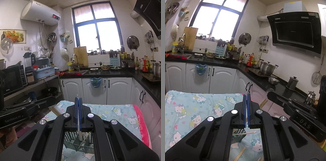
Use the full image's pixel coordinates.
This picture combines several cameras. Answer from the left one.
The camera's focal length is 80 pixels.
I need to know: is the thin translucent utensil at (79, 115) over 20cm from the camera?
No
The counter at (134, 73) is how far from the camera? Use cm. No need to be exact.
93cm
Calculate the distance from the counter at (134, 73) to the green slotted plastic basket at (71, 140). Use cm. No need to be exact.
114cm
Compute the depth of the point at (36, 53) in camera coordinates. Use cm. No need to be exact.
99cm
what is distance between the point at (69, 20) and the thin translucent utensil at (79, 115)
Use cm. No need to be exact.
218cm
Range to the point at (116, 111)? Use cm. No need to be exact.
52cm
